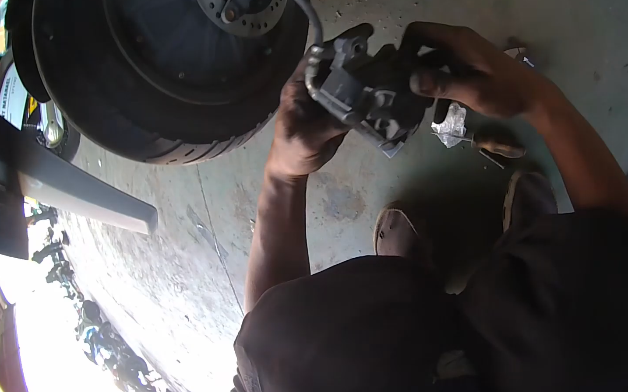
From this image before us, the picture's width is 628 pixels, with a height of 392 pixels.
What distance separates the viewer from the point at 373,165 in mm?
488

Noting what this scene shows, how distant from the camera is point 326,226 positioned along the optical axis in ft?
1.901

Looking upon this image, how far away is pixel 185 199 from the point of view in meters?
0.778

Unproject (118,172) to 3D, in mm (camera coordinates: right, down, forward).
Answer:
(-900, -88, 989)

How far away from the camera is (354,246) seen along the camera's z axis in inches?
22.09

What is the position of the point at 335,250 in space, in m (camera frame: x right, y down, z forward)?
(0.044, 0.120, 0.588)

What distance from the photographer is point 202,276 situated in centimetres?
87.9

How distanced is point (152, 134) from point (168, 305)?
1.281 metres

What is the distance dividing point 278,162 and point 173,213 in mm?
749

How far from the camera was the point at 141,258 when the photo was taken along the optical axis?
1.130 metres

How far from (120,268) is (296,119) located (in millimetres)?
1825

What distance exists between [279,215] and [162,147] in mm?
142

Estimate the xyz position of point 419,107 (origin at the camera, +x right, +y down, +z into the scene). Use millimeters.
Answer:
(85, -73, 203)

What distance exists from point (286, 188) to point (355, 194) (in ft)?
0.862

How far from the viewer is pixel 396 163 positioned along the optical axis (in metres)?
0.468

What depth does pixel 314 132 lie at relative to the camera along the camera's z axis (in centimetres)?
22.3

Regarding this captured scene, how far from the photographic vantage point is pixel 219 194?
0.694m
